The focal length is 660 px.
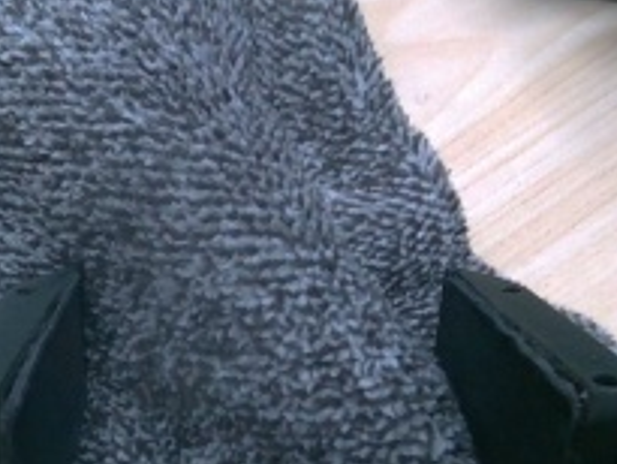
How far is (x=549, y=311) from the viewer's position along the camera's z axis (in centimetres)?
8.9

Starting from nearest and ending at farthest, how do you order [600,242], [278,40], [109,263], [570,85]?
[109,263] < [278,40] < [600,242] < [570,85]

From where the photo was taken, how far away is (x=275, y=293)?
8.9 centimetres

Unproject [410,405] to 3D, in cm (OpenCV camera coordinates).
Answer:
(1.3, 2.3, 8.8)

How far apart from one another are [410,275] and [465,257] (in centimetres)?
1.1

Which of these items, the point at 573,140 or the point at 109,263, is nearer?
the point at 109,263

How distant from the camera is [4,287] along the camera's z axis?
9.0cm

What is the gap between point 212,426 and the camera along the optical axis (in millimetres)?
84

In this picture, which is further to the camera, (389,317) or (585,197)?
(585,197)

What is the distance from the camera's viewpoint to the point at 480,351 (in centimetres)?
9.0

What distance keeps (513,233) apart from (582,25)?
0.229 feet

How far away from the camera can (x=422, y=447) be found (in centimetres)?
8.5

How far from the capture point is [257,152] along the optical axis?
0.099 metres

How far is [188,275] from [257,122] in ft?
0.095

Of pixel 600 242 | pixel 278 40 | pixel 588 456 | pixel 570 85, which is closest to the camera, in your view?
pixel 588 456

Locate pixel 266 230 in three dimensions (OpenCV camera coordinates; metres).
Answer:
(-0.006, 0.000, 0.093)

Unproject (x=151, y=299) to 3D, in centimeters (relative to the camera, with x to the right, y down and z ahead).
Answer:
(-2.2, 1.0, 9.0)

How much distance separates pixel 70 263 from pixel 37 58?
31 mm

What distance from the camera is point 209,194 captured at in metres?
0.093

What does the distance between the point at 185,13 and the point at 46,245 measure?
0.045 m

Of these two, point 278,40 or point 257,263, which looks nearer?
point 257,263

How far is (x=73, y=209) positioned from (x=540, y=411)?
0.218 feet

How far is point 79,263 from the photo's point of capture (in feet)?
0.305
